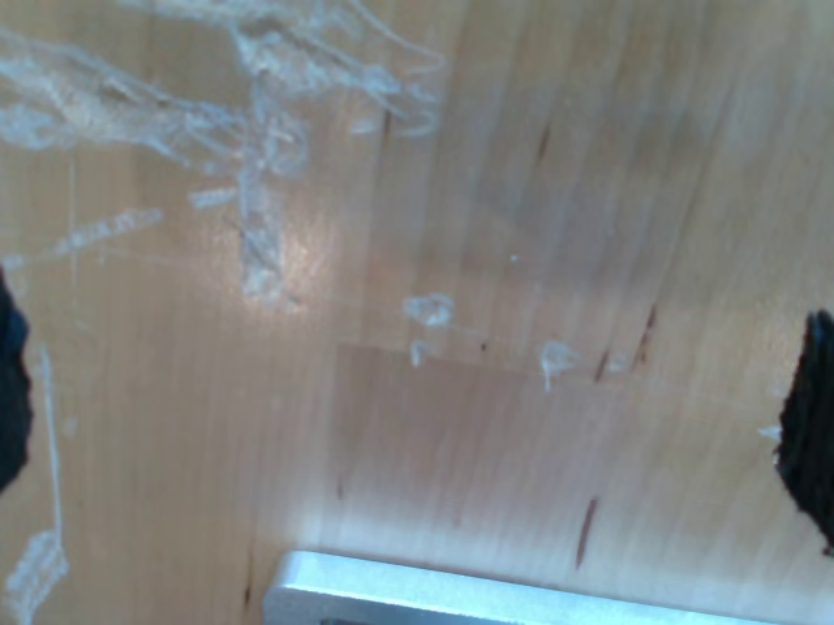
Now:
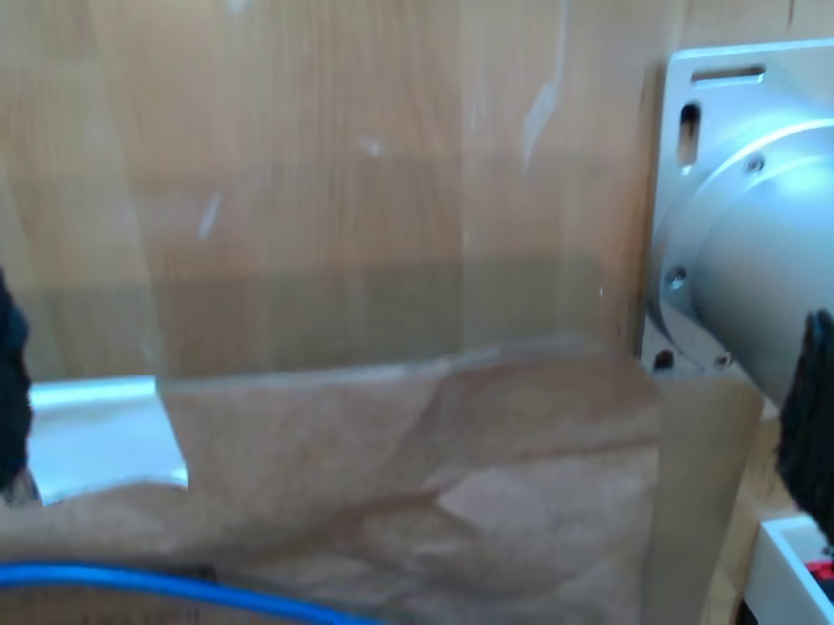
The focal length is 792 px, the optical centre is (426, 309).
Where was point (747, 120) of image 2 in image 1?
out of view
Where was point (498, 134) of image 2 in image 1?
out of view
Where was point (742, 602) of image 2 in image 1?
out of view
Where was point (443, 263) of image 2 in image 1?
out of view
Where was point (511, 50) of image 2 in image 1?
out of view
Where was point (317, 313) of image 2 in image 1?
out of view
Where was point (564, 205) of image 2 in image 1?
out of view
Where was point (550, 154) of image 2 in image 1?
out of view
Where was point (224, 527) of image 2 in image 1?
out of view
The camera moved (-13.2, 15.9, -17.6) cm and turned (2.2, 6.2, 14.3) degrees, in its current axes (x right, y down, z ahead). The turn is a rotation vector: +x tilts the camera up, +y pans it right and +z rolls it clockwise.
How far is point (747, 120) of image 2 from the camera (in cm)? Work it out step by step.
Match in image 1: out of view, so can't triangulate
Depth ~ 32.7 cm
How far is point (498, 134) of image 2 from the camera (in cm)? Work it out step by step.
Match in image 1: out of view, so can't triangulate
Depth ~ 32.1 cm
